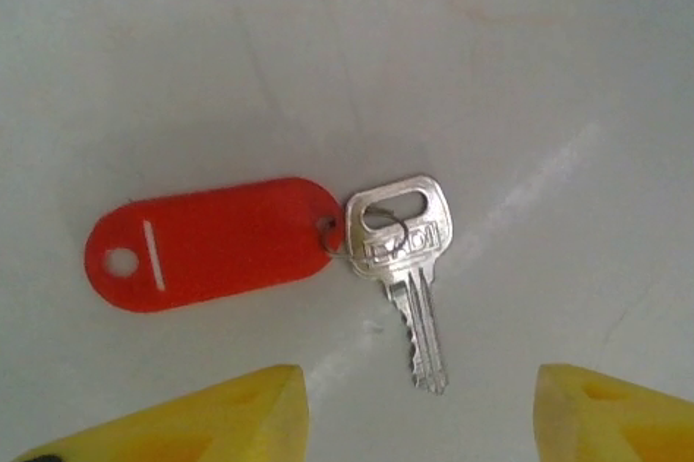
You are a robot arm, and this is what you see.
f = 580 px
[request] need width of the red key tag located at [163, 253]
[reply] Approximately 2.1 cm
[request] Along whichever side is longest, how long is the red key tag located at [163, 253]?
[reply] Approximately 4.9 cm
